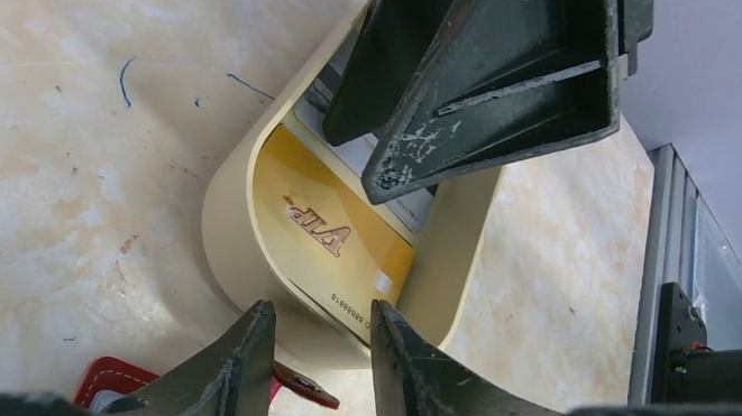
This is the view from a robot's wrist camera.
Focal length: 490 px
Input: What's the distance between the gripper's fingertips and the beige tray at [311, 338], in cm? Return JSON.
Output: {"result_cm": 1.2}
